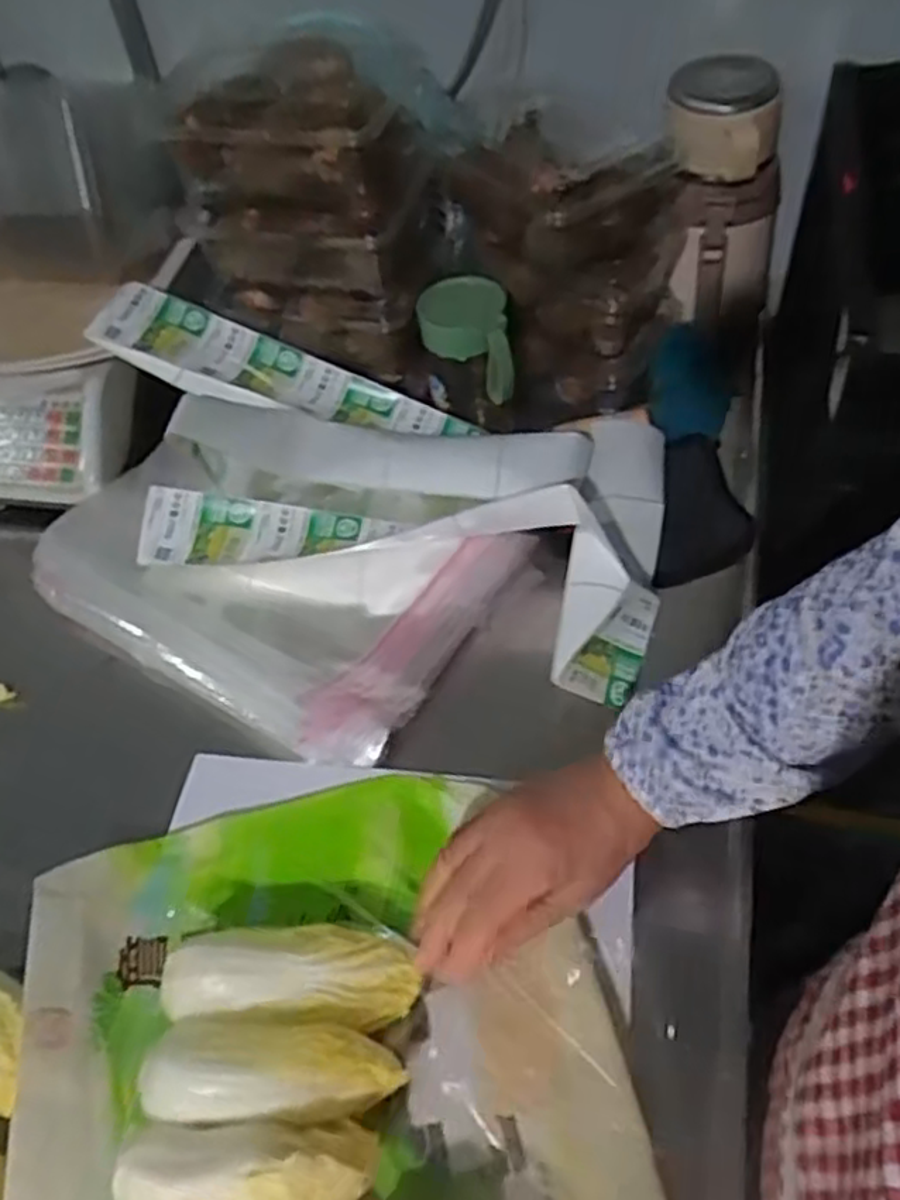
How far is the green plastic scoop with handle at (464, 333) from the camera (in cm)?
70.6
